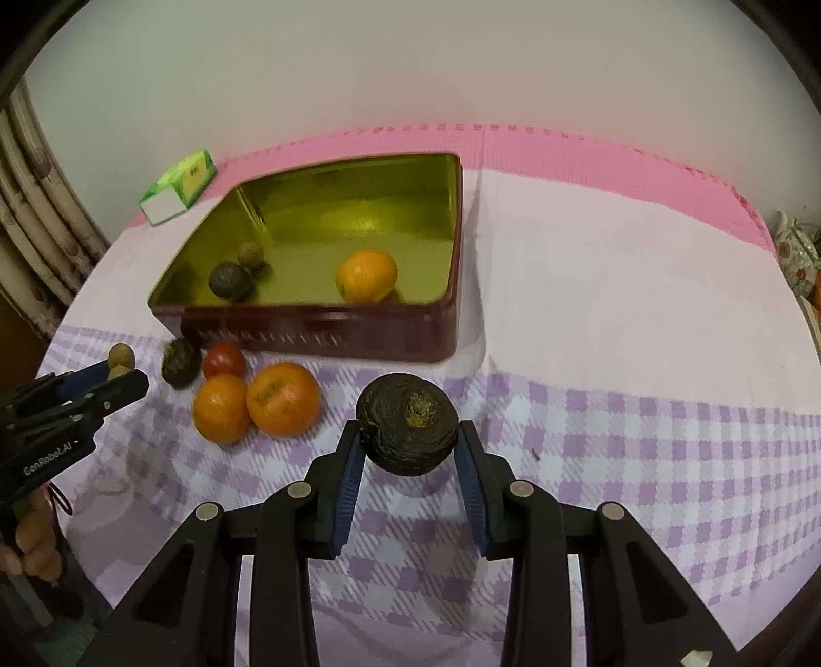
**An arm moving in from the image's right side grabs the first object it reaches horizontally. Which is it, the red fruit near (223, 357) or the dark round fruit near (409, 422)?**
The dark round fruit

**Viewing this photo upside down, on which side of the dark wrinkled fruit near (180, 357) does the dark round fruit near (409, 422) appear: right or left?**
Left

